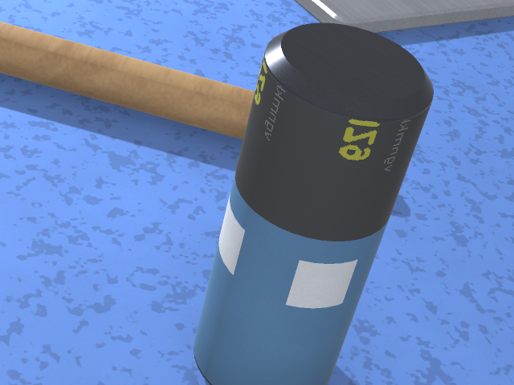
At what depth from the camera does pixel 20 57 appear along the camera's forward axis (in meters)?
0.49

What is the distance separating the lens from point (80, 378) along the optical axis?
1.167 feet

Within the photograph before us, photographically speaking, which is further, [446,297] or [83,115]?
[83,115]

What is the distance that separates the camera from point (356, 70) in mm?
297

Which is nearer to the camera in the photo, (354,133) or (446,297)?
(354,133)

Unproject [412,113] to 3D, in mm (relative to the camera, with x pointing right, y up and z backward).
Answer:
(45, 23, -291)

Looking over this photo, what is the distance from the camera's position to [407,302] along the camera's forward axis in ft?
1.40

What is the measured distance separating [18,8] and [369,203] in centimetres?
32.5

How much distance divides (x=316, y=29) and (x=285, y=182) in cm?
5.1

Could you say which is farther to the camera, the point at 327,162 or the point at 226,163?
the point at 226,163

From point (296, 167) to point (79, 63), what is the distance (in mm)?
220

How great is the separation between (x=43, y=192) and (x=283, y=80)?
180 mm

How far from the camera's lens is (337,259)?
0.32 meters

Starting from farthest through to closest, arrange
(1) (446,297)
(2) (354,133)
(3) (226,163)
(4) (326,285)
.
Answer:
1. (3) (226,163)
2. (1) (446,297)
3. (4) (326,285)
4. (2) (354,133)

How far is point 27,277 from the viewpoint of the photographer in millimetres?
391

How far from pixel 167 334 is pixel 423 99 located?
145mm

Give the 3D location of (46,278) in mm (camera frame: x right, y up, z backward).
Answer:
(-83, -34, -393)

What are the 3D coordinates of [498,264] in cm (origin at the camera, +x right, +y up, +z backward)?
(11.2, -3.3, -46.3)

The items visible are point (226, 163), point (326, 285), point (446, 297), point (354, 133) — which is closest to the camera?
point (354, 133)

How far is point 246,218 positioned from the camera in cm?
31.9

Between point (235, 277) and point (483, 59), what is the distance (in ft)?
1.17

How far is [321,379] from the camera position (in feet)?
1.18

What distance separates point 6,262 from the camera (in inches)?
15.56
